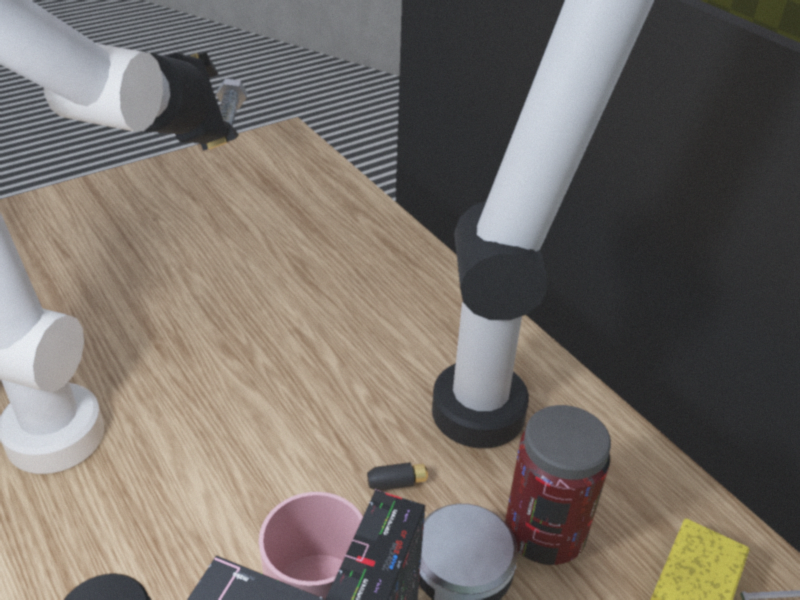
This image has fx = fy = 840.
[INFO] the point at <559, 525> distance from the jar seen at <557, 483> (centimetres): 5.1
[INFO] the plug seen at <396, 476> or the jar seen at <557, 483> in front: jar
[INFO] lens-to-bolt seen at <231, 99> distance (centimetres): 98.3
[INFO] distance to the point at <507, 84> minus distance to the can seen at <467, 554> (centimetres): 47.4
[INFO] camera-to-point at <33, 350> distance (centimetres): 67.9
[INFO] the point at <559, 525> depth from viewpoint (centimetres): 66.8
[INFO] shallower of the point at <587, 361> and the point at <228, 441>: point at <228, 441>
